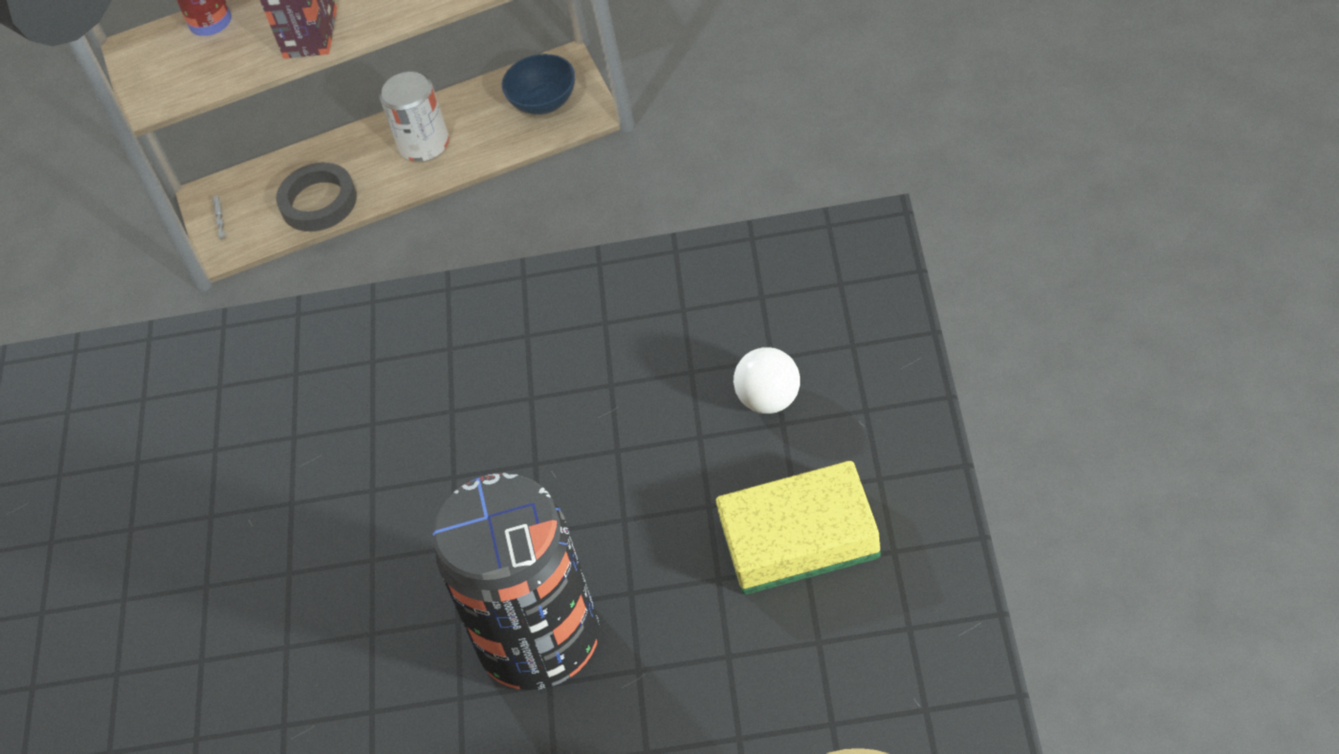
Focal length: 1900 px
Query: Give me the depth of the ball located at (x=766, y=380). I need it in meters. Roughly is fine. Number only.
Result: 1.18
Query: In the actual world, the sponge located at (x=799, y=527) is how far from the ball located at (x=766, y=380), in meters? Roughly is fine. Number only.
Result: 0.11
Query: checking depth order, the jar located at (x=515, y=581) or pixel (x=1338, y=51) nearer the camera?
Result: jar located at (x=515, y=581)
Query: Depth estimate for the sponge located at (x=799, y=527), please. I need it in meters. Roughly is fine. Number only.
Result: 1.12
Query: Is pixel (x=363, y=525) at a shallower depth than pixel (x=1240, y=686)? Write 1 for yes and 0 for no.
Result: 1
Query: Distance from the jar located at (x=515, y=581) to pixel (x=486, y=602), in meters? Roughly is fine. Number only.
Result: 0.02
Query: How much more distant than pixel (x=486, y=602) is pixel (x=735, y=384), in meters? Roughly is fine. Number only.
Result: 0.17
